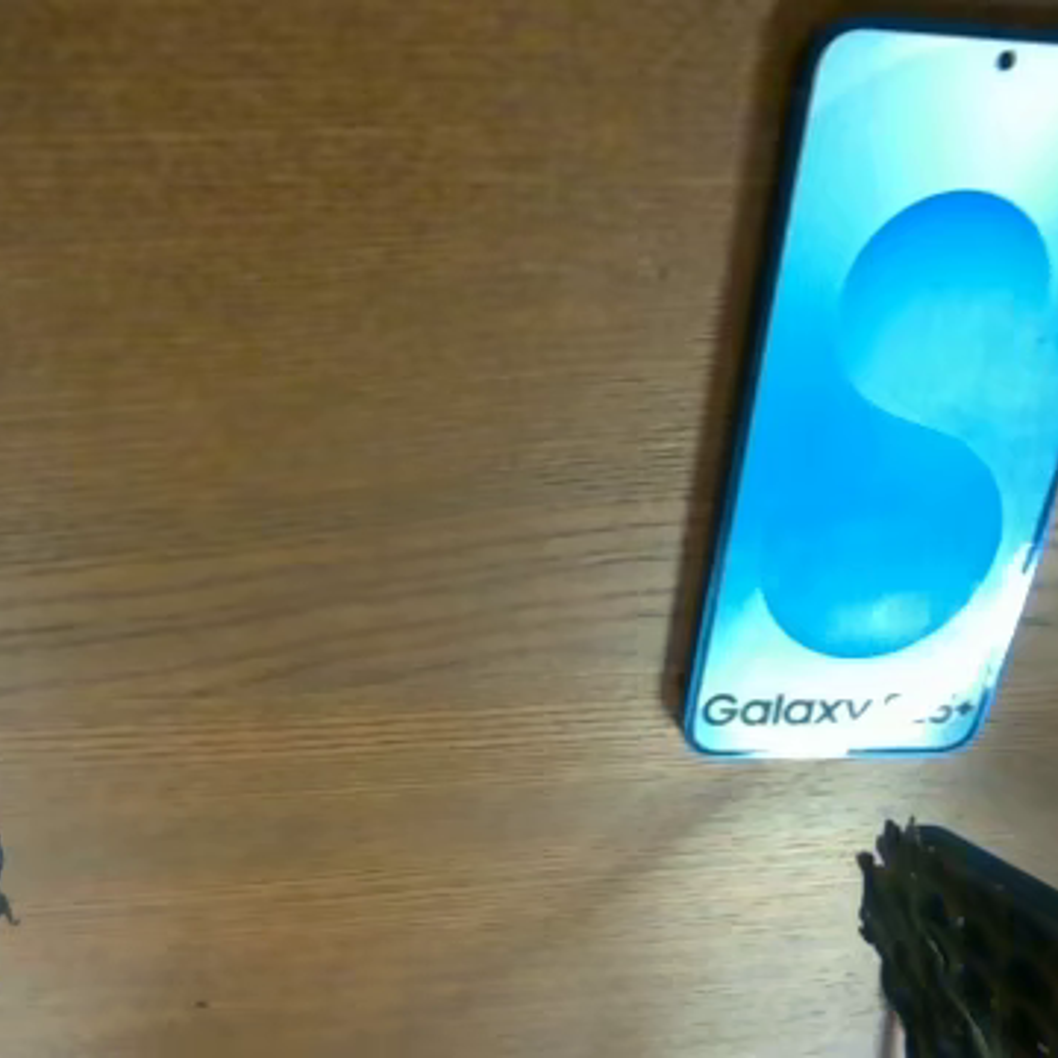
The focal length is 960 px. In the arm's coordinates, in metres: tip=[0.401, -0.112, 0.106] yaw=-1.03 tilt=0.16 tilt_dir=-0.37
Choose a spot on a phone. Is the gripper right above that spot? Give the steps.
Phone: at (983, 136)
Going straight down, the gripper lands at: (379, 499)
Error right in the image ≈ 0.113 m
Error up in the image ≈ 0.073 m
Image right, in the arm's axes = (cos(yaw), sin(yaw)) = (cos(-1.03), sin(-1.03)) = (0.515, -0.857)
Image up, in the arm's axes = (-sin(yaw), cos(yaw)) = (0.857, 0.515)
Move = error right × image right + error up × image up = 0.113 × (0.515, -0.857) + 0.073 × (0.857, 0.515) = (0.121, -0.059) m
Target = tip + move = (0.401, -0.112) + (0.121, -0.059) = (0.522, -0.171) m
Length of the move = √(0.121² + (-0.059)²) = 0.135 m
Lined up (within 0.02 m)? 0.135 ≥ 0.02, so no
